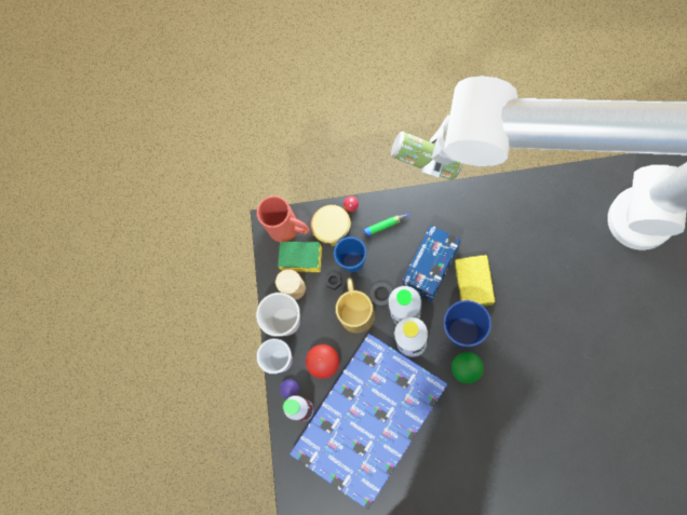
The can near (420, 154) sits 1.3 m from the camera.
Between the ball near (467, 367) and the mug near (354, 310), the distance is 0.3 m.
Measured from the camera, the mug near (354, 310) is 1.5 m away.
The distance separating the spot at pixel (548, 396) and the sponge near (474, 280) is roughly 0.3 m.
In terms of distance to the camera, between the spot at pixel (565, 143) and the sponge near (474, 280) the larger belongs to the sponge near (474, 280).
